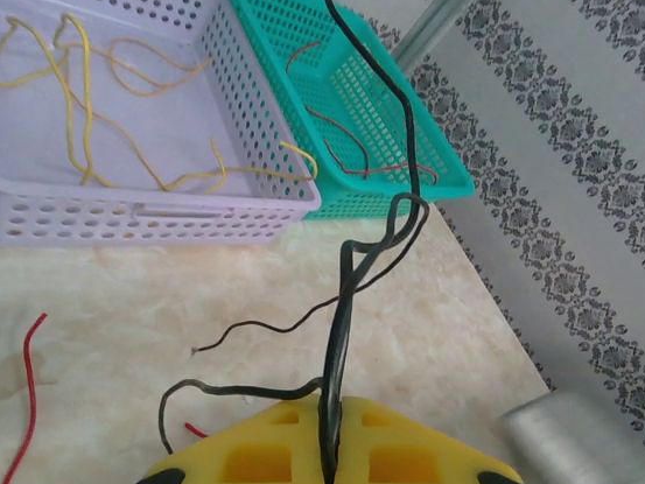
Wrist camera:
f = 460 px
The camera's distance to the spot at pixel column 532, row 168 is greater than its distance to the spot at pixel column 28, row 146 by 32 centimeters.
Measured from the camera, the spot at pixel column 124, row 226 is 34 centimeters away.
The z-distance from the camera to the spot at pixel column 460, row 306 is 60 centimeters.
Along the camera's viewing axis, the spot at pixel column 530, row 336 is 70 centimeters out.
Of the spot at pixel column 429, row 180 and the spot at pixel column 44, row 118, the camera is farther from the spot at pixel column 429, row 180.
